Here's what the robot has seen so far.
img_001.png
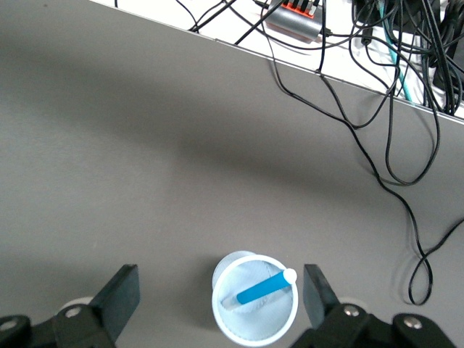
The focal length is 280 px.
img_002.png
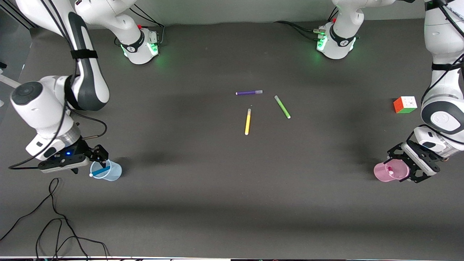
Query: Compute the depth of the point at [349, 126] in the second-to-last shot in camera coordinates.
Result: 0.446 meters
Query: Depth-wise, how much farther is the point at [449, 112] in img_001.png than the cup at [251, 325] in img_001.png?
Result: 0.171 meters
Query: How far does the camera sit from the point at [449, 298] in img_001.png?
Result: 0.420 meters
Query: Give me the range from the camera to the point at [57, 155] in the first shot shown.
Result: 0.374 meters
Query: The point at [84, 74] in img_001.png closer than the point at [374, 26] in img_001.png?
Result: yes
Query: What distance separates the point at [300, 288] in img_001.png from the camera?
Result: 0.390 meters
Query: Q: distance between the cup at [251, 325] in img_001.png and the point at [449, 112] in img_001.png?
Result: 0.485 meters
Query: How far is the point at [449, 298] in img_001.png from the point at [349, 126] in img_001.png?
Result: 0.300 meters
